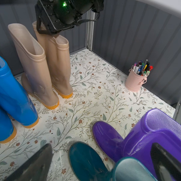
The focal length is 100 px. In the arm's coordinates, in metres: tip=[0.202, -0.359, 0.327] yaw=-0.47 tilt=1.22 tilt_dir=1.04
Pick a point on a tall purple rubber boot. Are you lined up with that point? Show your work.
Tall purple rubber boot: pixel (136, 140)
Where the gripper would land if lowered vertically: (85, 175)
Offset right in the image ~ 0.089 m
Offset up in the image ~ 0.041 m
Image right, in the arm's axes = (cos(yaw), sin(yaw)) = (cos(-0.47), sin(-0.47)) = (0.892, -0.453)
Image up, in the arm's axes = (-sin(yaw), cos(yaw)) = (0.453, 0.892)
Move = offset right * image right + offset up * image up = 0.089 * (0.892, -0.453) + 0.041 * (0.453, 0.892) = (0.098, -0.004) m
Goal = tip + move = (0.202, -0.359) + (0.098, -0.004) = (0.300, -0.363) m
Length of the move = sqrt(0.098**2 + (-0.004)**2) = 0.098 m
Lined up (within 0.02 m)? 0.098 >= 0.02, so no
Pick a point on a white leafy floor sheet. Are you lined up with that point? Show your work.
White leafy floor sheet: pixel (96, 100)
Where the gripper would land if lowered vertically: (85, 175)
Offset right in the image ~ 0.031 m
Offset up in the image ~ 0.284 m
Image right, in the arm's axes = (cos(yaw), sin(yaw)) = (cos(-0.47), sin(-0.47)) = (0.892, -0.453)
Image up, in the arm's axes = (-sin(yaw), cos(yaw)) = (0.453, 0.892)
Move = offset right * image right + offset up * image up = 0.031 * (0.892, -0.453) + 0.284 * (0.453, 0.892) = (0.156, 0.239) m
Goal = tip + move = (0.202, -0.359) + (0.156, 0.239) = (0.358, -0.120) m
Length of the move = sqrt(0.156**2 + 0.239**2) = 0.285 m
Lined up (within 0.02 m)? 0.285 >= 0.02, so no
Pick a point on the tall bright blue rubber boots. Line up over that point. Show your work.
Tall bright blue rubber boots: pixel (3, 87)
Where the gripper would land if lowered vertically: (85, 175)
Offset right in the image ~ -0.198 m
Offset up in the image ~ 0.124 m
Image right, in the arm's axes = (cos(yaw), sin(yaw)) = (cos(-0.47), sin(-0.47)) = (0.892, -0.453)
Image up, in the arm's axes = (-sin(yaw), cos(yaw)) = (0.453, 0.892)
Move = offset right * image right + offset up * image up = -0.198 * (0.892, -0.453) + 0.124 * (0.453, 0.892) = (-0.120, 0.200) m
Goal = tip + move = (0.202, -0.359) + (-0.120, 0.200) = (0.082, -0.159) m
Length of the move = sqrt((-0.120)**2 + 0.200**2) = 0.233 m
Already lined up (within 0.02 m)? 0.233 >= 0.02, so no
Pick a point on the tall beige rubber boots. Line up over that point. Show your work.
Tall beige rubber boots: pixel (35, 70)
Where the gripper would land if lowered vertically: (85, 175)
Offset right in the image ~ -0.160 m
Offset up in the image ~ 0.190 m
Image right, in the arm's axes = (cos(yaw), sin(yaw)) = (cos(-0.47), sin(-0.47)) = (0.892, -0.453)
Image up, in the arm's axes = (-sin(yaw), cos(yaw)) = (0.453, 0.892)
Move = offset right * image right + offset up * image up = -0.160 * (0.892, -0.453) + 0.190 * (0.453, 0.892) = (-0.057, 0.242) m
Goal = tip + move = (0.202, -0.359) + (-0.057, 0.242) = (0.145, -0.117) m
Length of the move = sqrt((-0.057)**2 + 0.242**2) = 0.249 m
Already lined up (within 0.02 m)? 0.249 >= 0.02, so no
